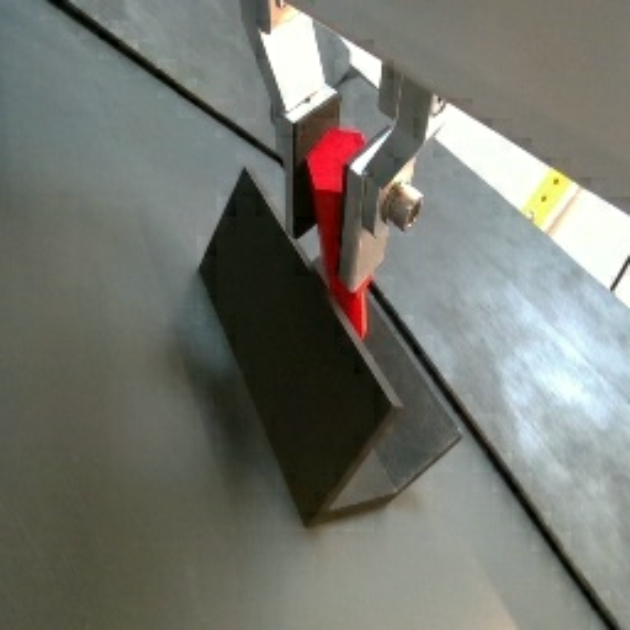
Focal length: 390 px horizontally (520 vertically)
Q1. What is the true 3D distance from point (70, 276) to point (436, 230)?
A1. 38.3 cm

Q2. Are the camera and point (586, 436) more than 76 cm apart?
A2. No

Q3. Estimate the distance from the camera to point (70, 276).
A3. 14.1 cm

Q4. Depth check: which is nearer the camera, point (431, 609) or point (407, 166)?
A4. Point (407, 166)

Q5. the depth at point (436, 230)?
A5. 43.7 cm

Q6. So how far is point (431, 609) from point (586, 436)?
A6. 23.7 cm

